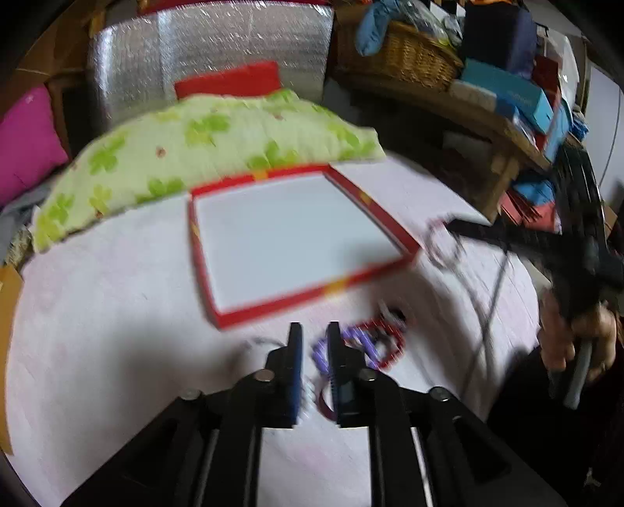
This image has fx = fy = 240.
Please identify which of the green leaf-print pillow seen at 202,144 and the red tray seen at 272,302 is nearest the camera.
The red tray is in front.
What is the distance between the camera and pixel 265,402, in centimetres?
Pixel 265,402 sits about 6.8 cm away.
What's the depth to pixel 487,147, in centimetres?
59.0 cm or so.
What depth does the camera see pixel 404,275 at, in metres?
Approximately 0.297 m.
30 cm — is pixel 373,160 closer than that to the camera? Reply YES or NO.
NO
